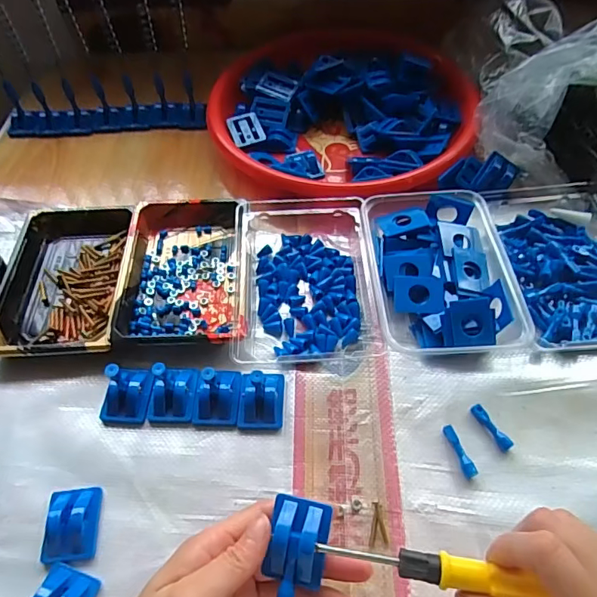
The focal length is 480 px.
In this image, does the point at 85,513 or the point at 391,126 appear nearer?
the point at 85,513

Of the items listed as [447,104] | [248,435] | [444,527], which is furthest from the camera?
[447,104]

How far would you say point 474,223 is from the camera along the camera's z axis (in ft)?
1.45

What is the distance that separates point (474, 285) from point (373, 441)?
0.524 feet

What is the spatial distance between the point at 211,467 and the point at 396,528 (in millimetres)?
134

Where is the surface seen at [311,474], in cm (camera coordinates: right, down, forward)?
(0.9, 12.5, 33.9)

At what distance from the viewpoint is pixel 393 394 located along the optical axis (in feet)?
1.22

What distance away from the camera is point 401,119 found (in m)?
0.53

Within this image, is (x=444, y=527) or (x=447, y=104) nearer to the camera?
(x=444, y=527)

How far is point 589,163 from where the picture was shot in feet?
1.55

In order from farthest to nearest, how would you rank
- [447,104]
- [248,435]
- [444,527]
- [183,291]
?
[447,104]
[183,291]
[248,435]
[444,527]

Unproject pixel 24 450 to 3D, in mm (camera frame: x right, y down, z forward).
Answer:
(-204, 113, 356)

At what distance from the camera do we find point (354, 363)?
1.275ft

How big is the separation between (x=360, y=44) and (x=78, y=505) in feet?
2.07

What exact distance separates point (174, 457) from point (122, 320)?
12.4 centimetres

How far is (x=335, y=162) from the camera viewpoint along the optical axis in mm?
534

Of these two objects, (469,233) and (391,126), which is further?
(391,126)

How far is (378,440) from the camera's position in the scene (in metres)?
0.35

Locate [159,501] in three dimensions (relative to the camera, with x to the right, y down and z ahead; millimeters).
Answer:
(-96, 141, 331)

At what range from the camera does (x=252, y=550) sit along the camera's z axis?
258 millimetres

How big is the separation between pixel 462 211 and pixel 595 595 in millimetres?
316

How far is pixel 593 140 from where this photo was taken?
0.48 m

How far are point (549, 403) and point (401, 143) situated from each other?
0.30 meters
